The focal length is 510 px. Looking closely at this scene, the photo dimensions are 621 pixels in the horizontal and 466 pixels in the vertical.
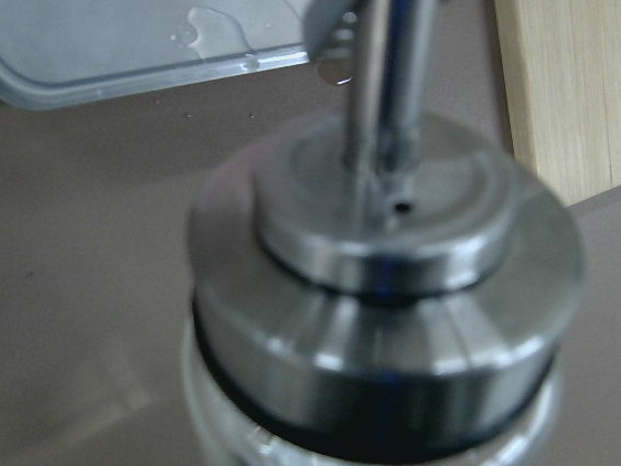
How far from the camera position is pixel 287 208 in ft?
0.540

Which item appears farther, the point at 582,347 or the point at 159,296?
the point at 582,347

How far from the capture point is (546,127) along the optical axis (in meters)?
0.317

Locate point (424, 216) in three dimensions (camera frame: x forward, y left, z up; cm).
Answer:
(16.5, -3.7, 0.5)

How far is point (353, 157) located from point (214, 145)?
0.107 metres

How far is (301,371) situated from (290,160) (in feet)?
0.245

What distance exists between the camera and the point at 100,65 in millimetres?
195

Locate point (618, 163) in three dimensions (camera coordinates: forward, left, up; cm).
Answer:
(34.6, -20.7, 4.6)

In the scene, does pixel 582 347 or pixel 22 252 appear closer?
pixel 22 252

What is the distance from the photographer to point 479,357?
167 mm

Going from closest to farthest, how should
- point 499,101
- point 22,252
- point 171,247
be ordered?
point 22,252
point 171,247
point 499,101

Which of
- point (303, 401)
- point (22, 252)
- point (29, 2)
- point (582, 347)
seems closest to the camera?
point (303, 401)

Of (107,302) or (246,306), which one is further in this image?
(107,302)

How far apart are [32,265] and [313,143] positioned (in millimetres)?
144

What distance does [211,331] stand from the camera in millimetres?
171

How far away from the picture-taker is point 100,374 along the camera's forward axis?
0.253m

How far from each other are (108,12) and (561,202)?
0.284 meters

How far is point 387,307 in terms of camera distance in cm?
16.0

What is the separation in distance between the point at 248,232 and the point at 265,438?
0.234ft

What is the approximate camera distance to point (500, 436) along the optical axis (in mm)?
223

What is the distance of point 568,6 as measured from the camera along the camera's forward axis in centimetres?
30.6

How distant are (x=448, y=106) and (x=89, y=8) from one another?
0.201 m

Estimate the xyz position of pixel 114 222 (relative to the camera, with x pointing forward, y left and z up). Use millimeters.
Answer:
(242, 94, 5)
